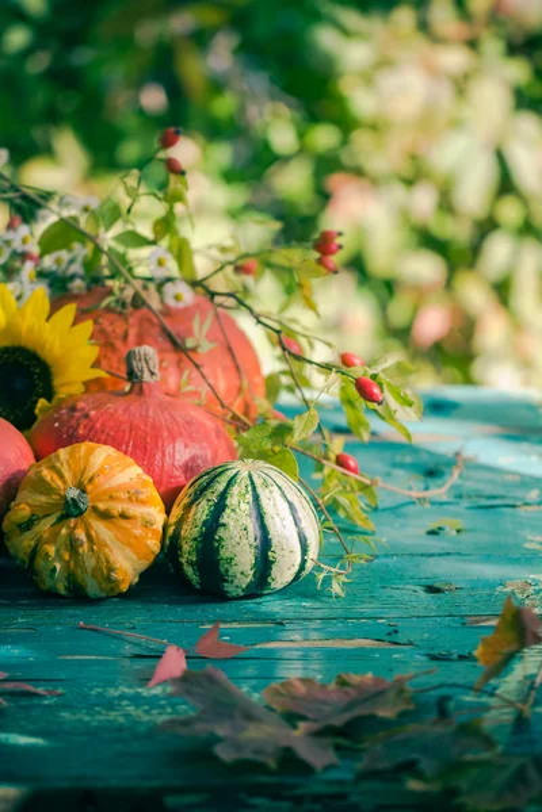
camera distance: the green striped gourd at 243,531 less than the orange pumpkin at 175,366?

yes

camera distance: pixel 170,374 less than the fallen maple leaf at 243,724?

no

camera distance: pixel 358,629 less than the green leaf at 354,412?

yes

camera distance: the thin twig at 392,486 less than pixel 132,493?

no

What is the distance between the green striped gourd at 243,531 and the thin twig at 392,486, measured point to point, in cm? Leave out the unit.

27.9

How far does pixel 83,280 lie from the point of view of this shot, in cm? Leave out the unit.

117.2

